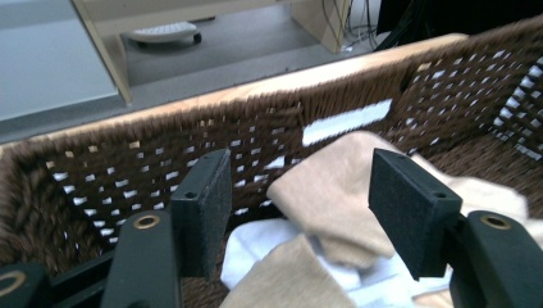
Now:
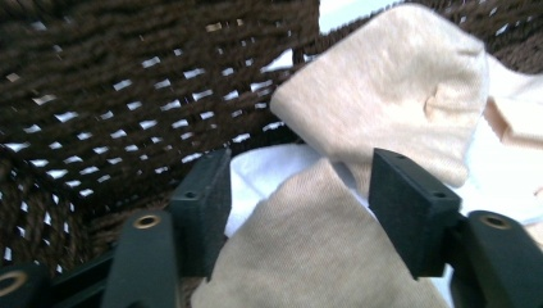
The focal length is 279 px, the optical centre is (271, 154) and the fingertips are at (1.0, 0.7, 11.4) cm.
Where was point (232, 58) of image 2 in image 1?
[244, 161]
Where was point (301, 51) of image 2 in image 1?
[290, 158]
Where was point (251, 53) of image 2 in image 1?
[257, 158]
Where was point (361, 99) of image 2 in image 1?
[329, 192]
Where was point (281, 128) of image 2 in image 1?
[271, 206]
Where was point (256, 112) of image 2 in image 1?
[256, 195]
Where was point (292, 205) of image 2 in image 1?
[279, 265]
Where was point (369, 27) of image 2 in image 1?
[335, 144]
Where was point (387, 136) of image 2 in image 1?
[345, 219]
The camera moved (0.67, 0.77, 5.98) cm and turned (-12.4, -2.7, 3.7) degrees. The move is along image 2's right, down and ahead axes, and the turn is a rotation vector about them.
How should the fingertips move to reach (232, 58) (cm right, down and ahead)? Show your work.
In image 1: (244, 161)
Lens distortion: small
Corrected for the turn = (244, 161) rotated by (12.4, 2.7, -3.7) degrees = (255, 101)
Parallax in y = 101 - 58 = 43 px
Pixels from centre = 101 - 154 = -53 px
Depth = (focal length * move down - pixels from centre * move ahead) / parallax = (279 * 0.77 - (-53) * 5.98) / 43 = (214.83 - (-316.94)) / 43 = 531.77 / 43 = 12.4 cm
Right of the camera = (x - centre x) * depth / focal length = (232 - 271) * 12.4 / 279 = -1.7 cm
Down from the camera = (y - centre y) * depth / focal length = (58 - 154) * 12.4 / 279 = -4.3 cm
Offset = (right, down, depth) - fingertips = (-1.7, -4.3, 12.4) - (1.0, 0.7, 11.4) = (-2.7, -5.0, 1.0) cm
Between the fingers? no
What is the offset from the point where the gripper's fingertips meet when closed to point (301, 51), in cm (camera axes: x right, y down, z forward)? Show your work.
In image 1: (290, 158)
Lens distortion: small
Corrected for the turn = (290, 158) rotated by (12.4, 2.7, -3.7) degrees = (302, 95)
Parallax in y = 95 - 51 = 44 px
Pixels from centre = 95 - 154 = -59 px
Depth = (focal length * move down - pixels from centre * move ahead) / parallax = (279 * 0.77 - (-59) * 5.98) / 44 = (214.83 - (-352.82)) / 44 = 567.65 / 44 = 12.9 cm
Right of the camera = (x - centre x) * depth / focal length = (301 - 271) * 12.9 / 279 = 1.4 cm
Down from the camera = (y - centre y) * depth / focal length = (51 - 154) * 12.9 / 279 = -4.8 cm
Offset = (right, down, depth) - fingertips = (1.4, -4.8, 12.9) - (1.0, 0.7, 11.4) = (0.4, -5.5, 1.5) cm
Between the fingers? no
